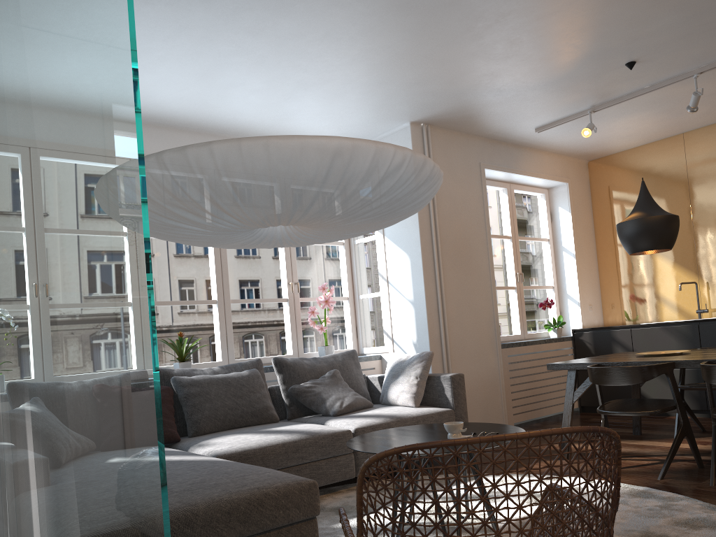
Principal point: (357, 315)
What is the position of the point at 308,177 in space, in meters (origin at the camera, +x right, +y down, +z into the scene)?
(-0.17, -0.47, 2.12)

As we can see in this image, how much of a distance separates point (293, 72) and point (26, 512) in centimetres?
342

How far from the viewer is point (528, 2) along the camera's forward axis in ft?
11.5

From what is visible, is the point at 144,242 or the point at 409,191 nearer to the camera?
the point at 144,242

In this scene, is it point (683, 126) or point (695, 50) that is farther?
point (683, 126)

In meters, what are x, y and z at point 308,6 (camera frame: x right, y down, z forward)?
(-0.27, -1.68, 3.36)

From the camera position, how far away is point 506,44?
4006 mm

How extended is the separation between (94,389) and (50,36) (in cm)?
67

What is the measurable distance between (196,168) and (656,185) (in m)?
5.86

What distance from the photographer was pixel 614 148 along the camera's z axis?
21.9 ft

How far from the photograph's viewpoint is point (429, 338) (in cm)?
524

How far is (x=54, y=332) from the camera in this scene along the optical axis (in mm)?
1210

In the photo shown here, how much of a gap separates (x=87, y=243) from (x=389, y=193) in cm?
150

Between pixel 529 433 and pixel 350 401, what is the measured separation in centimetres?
315

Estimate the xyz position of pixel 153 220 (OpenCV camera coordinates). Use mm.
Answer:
(-794, -367, 2401)

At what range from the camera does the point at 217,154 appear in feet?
6.61

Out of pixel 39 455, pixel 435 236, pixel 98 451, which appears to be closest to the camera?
pixel 98 451

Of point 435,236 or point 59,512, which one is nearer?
point 59,512

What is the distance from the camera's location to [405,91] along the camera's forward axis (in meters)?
4.63

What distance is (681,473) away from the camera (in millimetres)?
3730

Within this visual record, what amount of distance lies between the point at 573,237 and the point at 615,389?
1711 millimetres

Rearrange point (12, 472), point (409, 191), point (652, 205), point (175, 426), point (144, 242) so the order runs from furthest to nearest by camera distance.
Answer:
1. point (652, 205)
2. point (175, 426)
3. point (409, 191)
4. point (12, 472)
5. point (144, 242)

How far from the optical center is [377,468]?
1.43 m
